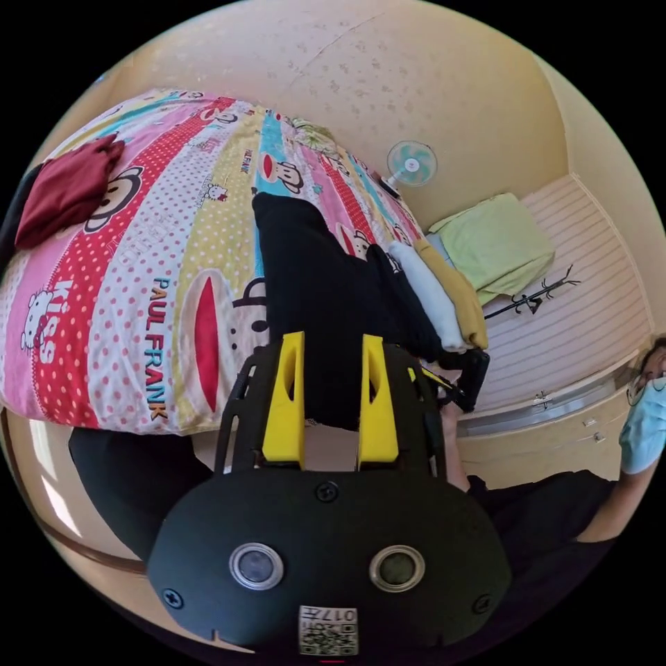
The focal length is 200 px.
Q: What's the spatial distance between point (254, 338) and point (361, 228), in inches? Answer in a sentence.
A: It's about 23.4 inches.
Q: As seen in the photo, which lies farther from the camera: point (433, 483) or point (479, 270)? Tell me briefly.
A: Point (479, 270).
Q: What's the depth of point (254, 338) in this frame, in inches? Tell me briefly.
A: Depth: 10.1 inches.
Q: Let me know the depth of point (479, 264). Answer in inches. Tell me briefly.
A: 66.8 inches or so.
Q: point (361, 228) vs point (375, 184), which is further away
Answer in a sentence.
A: Point (375, 184) sits farther back.
Q: Point (370, 456) — depth, in inches? Tell me briefly.
A: Looks like 2.4 inches.
